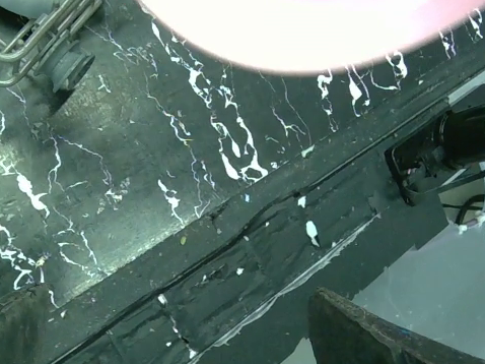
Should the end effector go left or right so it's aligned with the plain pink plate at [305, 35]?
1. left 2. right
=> 2. right
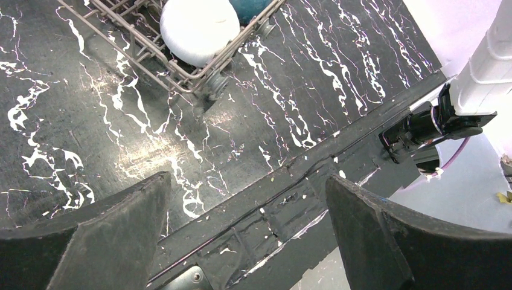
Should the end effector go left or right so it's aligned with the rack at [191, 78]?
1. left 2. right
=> 1. left
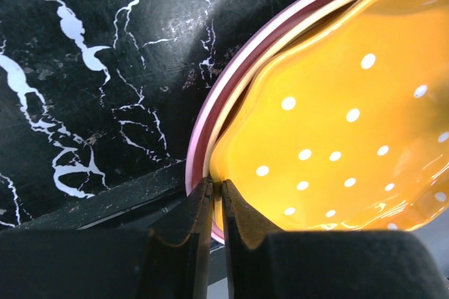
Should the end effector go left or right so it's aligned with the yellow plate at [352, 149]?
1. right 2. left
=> 1. right
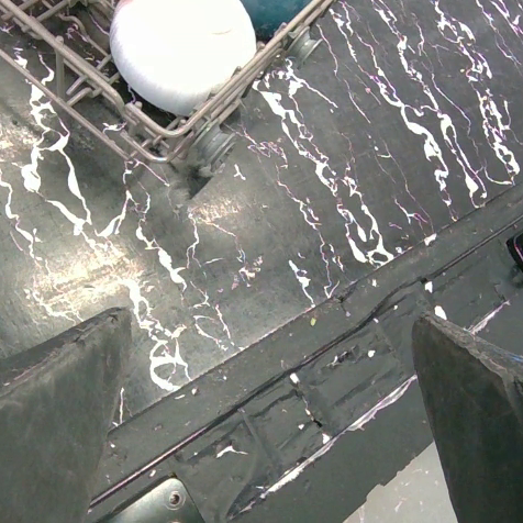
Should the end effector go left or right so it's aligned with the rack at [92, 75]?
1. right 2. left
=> 2. left
